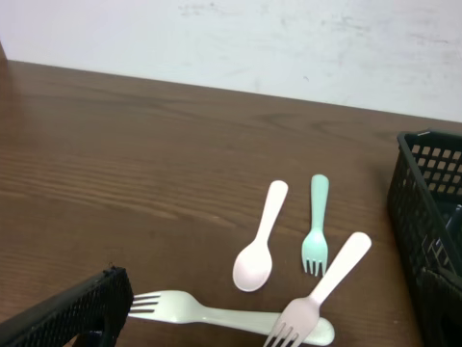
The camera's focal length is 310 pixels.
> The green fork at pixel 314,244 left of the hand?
no
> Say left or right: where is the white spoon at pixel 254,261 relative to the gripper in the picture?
left
